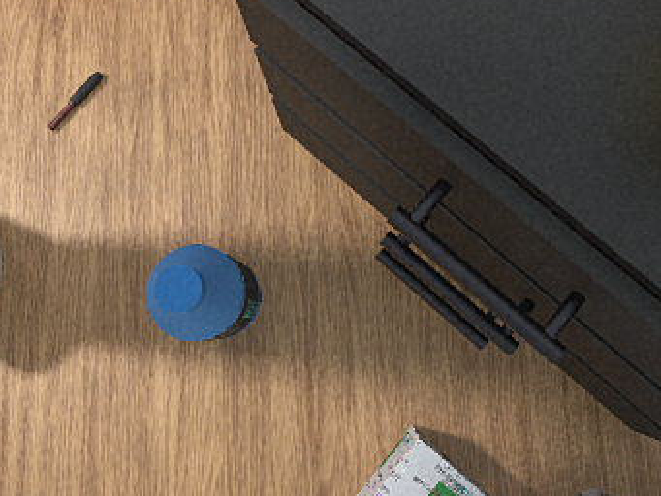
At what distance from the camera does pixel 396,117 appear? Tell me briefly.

The camera sees pixel 396,117 at a depth of 11.8 inches.

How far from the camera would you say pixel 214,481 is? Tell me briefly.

Pixel 214,481 appears at a camera distance of 21.3 inches.

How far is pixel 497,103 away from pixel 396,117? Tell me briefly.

Measured point to point, pixel 497,103 and pixel 396,117 are 1.8 inches apart.

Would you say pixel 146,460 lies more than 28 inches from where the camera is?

Nope.

